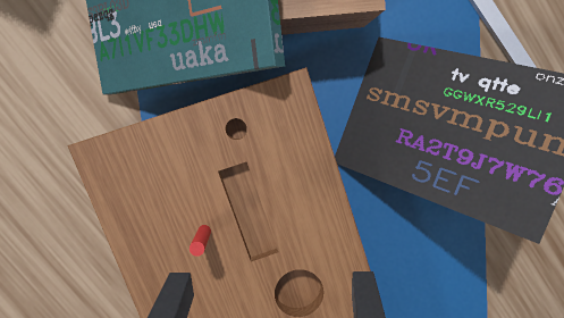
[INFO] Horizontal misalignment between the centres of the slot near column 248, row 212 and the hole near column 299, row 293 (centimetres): 4.9 cm
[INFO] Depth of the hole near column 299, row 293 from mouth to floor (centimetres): 1.2 cm
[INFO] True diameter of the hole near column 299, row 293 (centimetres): 2.5 cm
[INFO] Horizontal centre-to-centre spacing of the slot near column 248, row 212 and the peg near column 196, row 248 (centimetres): 2.3 cm
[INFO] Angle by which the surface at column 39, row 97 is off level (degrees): 0°
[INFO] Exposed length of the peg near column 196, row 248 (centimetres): 3.3 cm
